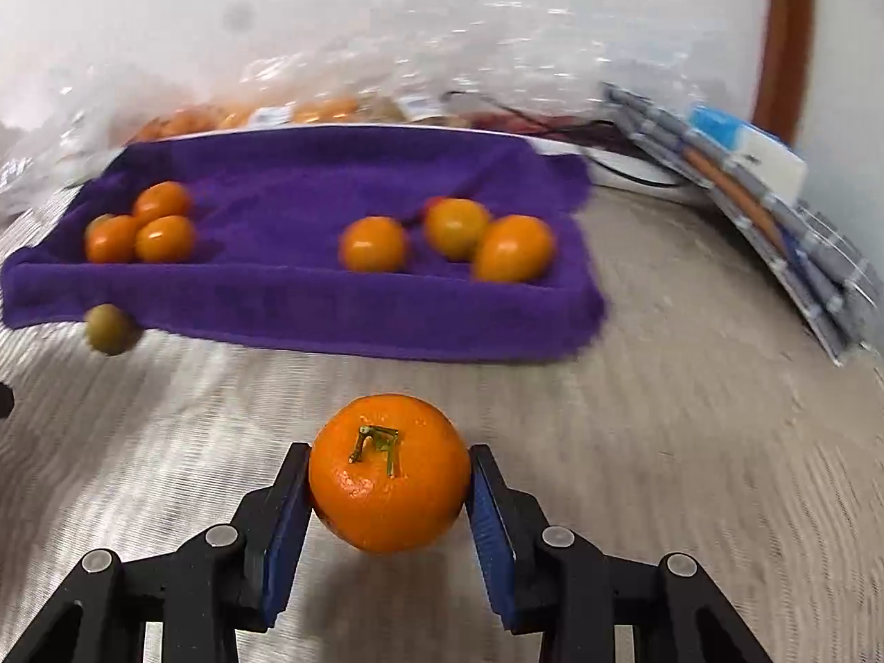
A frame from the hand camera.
What's the actual width across the large orange at [390, 461]? (Unit: centimeters) 3.8 centimetres
depth check: the purple towel at [279, 195] vs the large orange at [390, 461], which is farther the purple towel
